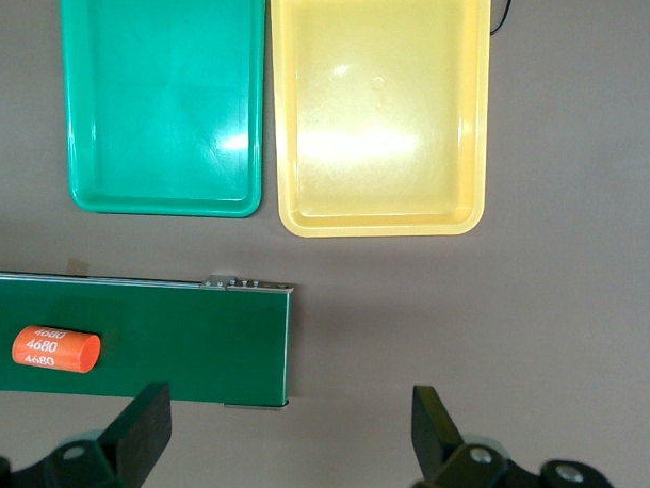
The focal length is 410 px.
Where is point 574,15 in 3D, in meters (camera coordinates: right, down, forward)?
(0.318, -0.291, 0.522)

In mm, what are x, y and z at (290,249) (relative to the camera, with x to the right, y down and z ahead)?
(-47, 8, 566)

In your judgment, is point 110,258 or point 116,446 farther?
point 110,258

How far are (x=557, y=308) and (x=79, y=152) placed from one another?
0.68 m

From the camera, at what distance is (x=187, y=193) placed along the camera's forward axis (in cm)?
55.7

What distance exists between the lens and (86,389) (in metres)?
0.53

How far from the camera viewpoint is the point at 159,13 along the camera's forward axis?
0.53 meters

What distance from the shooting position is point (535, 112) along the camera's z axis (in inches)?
21.20

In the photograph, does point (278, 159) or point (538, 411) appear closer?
point (278, 159)

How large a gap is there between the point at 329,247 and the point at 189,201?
7.84 inches

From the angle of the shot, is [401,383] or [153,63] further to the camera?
[401,383]

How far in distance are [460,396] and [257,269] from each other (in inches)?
13.55

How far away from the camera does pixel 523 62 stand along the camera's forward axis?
0.53m

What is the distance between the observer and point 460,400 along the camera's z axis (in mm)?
592

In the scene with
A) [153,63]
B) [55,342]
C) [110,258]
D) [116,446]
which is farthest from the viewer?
[110,258]

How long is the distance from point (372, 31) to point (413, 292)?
34.9cm

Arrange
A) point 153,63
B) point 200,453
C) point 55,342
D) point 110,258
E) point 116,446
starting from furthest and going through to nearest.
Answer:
1. point 200,453
2. point 110,258
3. point 153,63
4. point 55,342
5. point 116,446

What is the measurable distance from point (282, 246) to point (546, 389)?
0.43 metres

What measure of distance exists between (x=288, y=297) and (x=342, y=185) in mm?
166

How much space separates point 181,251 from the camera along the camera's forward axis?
56.9 centimetres

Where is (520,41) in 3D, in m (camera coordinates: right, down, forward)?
(0.251, -0.261, 0.527)

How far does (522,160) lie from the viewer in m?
0.55

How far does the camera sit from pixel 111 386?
526 millimetres
